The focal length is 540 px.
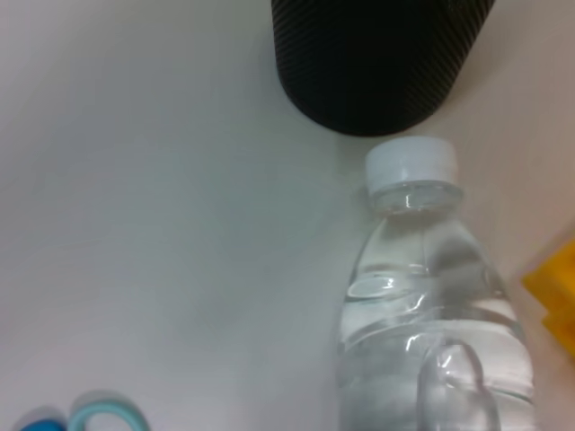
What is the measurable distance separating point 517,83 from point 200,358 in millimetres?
174

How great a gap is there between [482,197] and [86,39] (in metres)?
0.19

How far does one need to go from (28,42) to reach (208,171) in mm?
105

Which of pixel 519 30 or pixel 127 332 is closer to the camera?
pixel 127 332

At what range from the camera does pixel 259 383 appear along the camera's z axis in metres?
0.20

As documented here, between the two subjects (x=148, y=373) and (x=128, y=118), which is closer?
(x=148, y=373)

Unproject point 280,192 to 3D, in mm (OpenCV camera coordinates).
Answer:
(-5, -10, 224)

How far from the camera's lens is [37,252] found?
0.719 feet

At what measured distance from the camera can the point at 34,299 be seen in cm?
21.4

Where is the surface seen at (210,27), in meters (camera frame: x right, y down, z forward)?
(-0.038, -0.086, 0.248)

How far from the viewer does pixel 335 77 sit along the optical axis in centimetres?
19.5

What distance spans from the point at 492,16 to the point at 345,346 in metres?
0.16

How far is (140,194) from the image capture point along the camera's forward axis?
0.739ft

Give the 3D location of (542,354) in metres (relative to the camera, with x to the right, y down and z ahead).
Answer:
(0.092, 0.051, 0.204)

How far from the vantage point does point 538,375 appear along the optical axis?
20.2cm

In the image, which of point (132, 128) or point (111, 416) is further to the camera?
point (132, 128)

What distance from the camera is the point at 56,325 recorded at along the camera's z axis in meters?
0.21

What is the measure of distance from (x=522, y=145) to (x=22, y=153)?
0.687 ft

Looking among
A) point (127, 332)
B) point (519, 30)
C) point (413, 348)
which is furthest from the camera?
point (519, 30)

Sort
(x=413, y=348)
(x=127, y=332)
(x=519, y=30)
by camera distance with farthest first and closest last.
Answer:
(x=519, y=30), (x=127, y=332), (x=413, y=348)

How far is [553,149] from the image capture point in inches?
8.92

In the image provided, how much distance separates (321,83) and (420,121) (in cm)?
5.3

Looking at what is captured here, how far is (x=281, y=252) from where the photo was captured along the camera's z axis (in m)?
0.22
